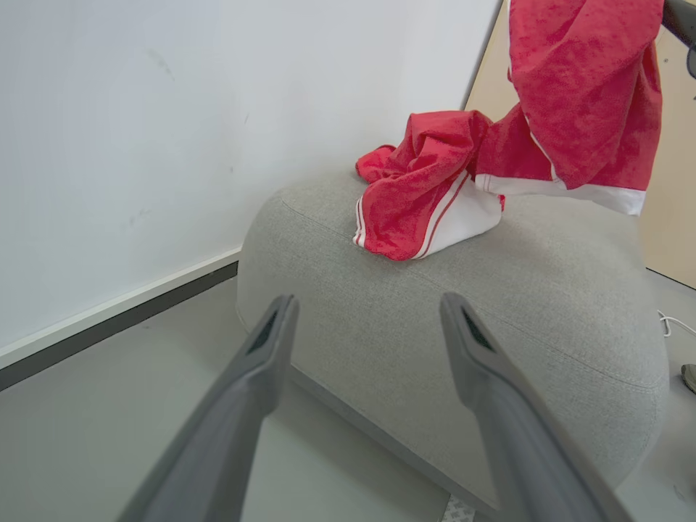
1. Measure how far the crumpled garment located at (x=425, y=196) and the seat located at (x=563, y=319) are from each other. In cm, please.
Close to 19.5 cm.
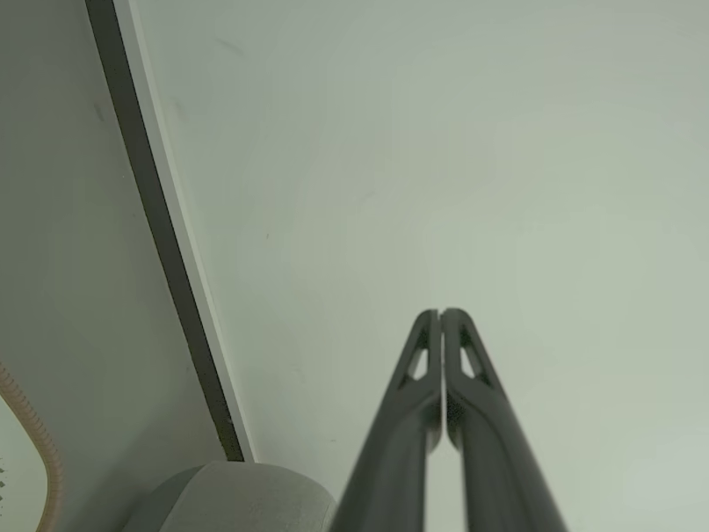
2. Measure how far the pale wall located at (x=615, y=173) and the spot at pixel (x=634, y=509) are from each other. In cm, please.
Close to 80.9 cm.
